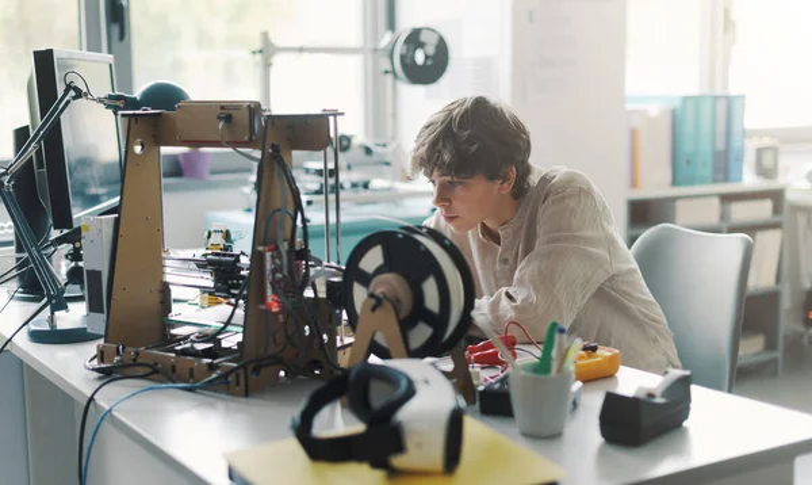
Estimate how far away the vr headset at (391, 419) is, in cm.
99.1
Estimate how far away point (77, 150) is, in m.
1.942
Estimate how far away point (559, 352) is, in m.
1.165
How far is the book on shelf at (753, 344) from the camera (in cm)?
394.3
